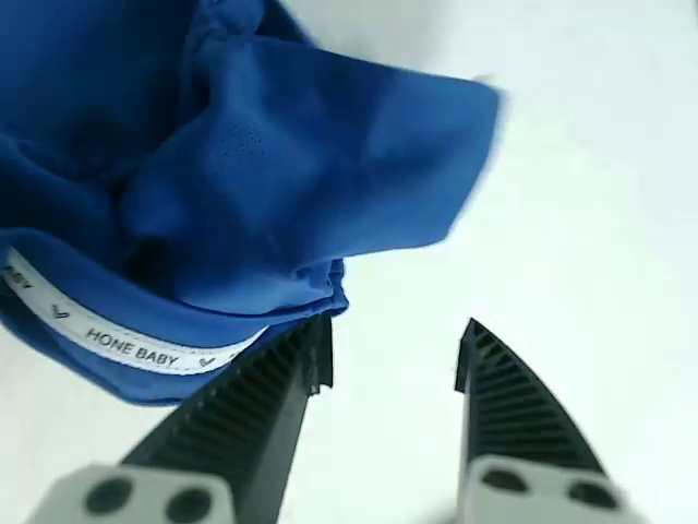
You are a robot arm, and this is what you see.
Distance of the point at <283, 376> from the lens (meters)? Answer: 0.111
Distance of the point at <121, 419> from the lens (meters)? Answer: 0.220
Distance of the point at <140, 414> from the lens (meters)? Answer: 0.222
Distance of the point at <108, 427> from the lens (meters)? Answer: 0.219
Distance of the point at <109, 168> from the lens (meters)? Answer: 0.196
Distance of the point at <378, 388> from the lens (meters)? Answer: 0.253
Give me the range from the camera to the point at <425, 438>. In meters, please. Answer: 0.265
Distance between the point at <283, 376> and the point at <378, 388> please
In meters, please. Answer: 0.149
